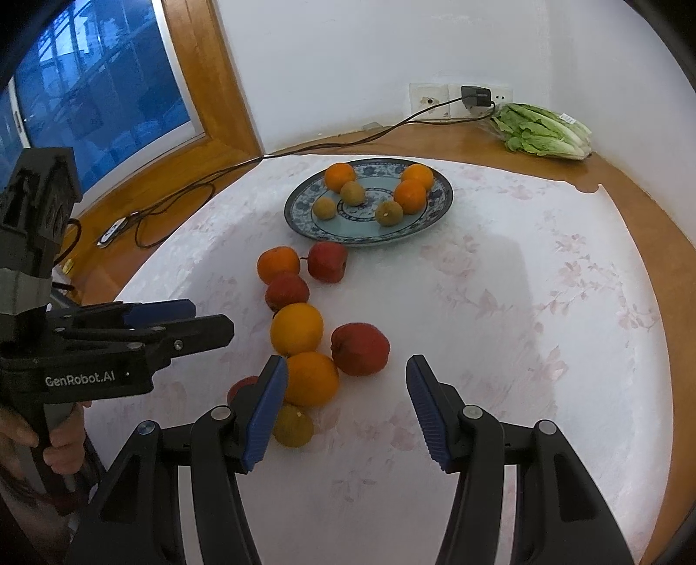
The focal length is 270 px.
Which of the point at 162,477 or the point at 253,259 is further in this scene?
the point at 253,259

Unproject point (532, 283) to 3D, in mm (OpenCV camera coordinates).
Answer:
(146, -7, 177)

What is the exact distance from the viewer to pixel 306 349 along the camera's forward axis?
159 millimetres

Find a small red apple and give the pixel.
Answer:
[237,384]

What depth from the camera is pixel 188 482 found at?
0.408 feet

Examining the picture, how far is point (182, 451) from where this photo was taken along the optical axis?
0.059m

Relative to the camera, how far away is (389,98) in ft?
1.470

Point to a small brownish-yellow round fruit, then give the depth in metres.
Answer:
(294,426), 0.128 metres

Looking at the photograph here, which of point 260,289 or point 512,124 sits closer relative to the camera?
point 260,289

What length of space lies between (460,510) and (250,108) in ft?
1.982

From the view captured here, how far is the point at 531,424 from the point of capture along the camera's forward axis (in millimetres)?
116

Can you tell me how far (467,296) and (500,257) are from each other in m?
0.055

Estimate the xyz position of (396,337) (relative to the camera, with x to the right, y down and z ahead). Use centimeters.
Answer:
(3.2, 3.0, 17.5)

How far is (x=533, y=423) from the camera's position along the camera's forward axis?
11.6cm

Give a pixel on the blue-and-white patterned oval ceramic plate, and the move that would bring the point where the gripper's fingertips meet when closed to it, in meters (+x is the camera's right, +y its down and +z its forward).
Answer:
(440,209), offset (0.085, -0.115, 0.106)

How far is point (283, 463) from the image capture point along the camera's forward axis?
5.16 inches

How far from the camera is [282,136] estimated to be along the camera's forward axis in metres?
0.482

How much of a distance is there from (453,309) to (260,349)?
5.60 inches

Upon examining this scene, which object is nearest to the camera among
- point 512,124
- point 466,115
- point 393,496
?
point 393,496

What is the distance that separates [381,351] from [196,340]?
3.97 inches
